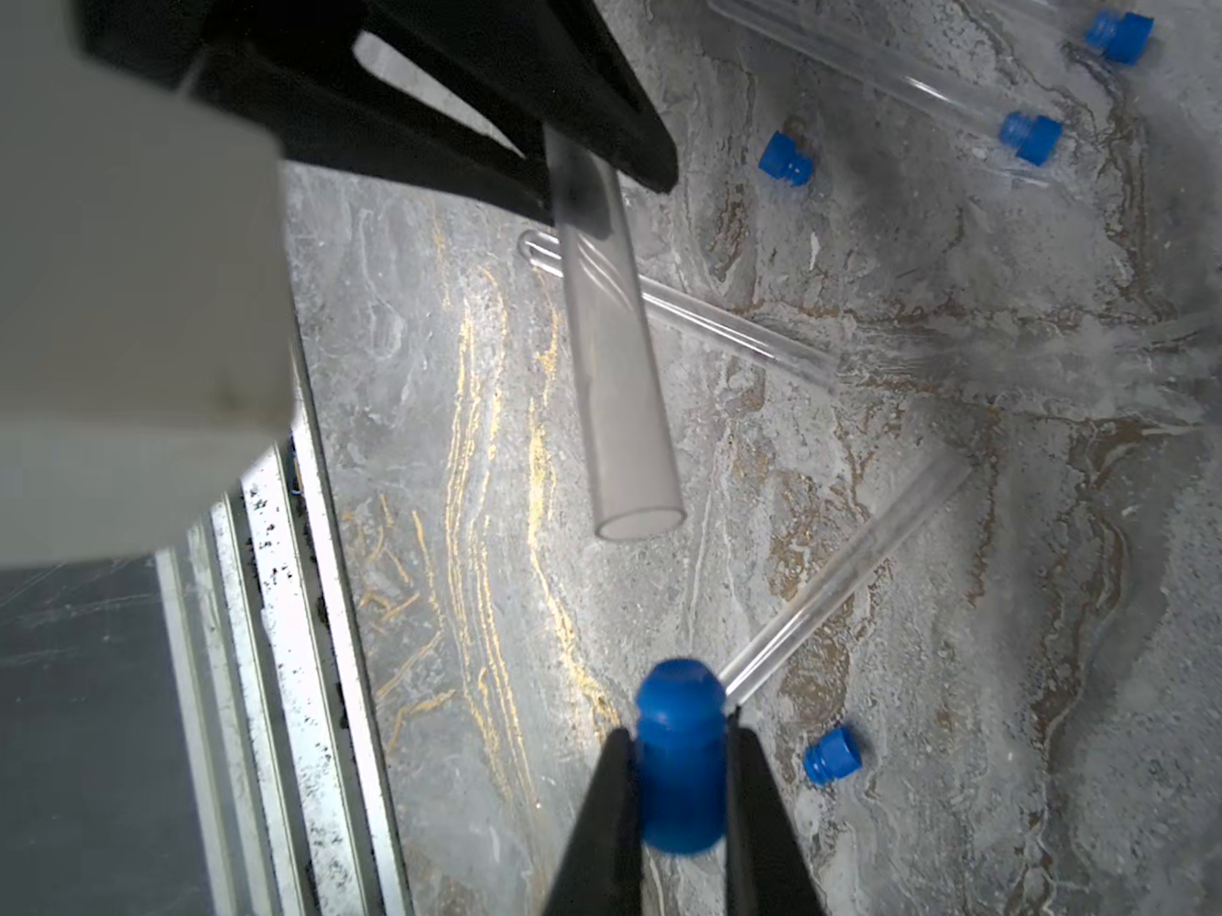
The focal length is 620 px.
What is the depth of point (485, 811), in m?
0.262
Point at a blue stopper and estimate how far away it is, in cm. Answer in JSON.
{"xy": [681, 700], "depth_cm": 8.8}
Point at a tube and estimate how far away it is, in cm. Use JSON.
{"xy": [943, 474], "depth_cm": 25.1}
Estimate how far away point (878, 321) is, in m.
0.259
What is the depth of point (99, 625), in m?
0.282
